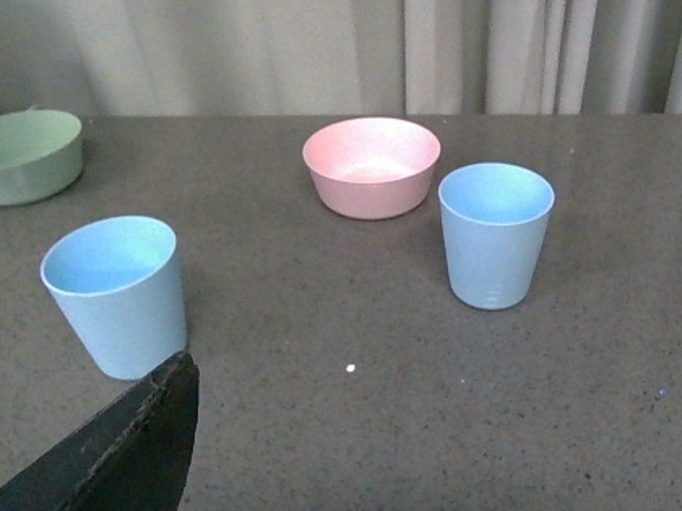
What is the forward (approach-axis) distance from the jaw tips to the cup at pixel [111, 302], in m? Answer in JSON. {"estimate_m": 0.213}
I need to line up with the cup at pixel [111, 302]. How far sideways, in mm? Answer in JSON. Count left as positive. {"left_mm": 176}
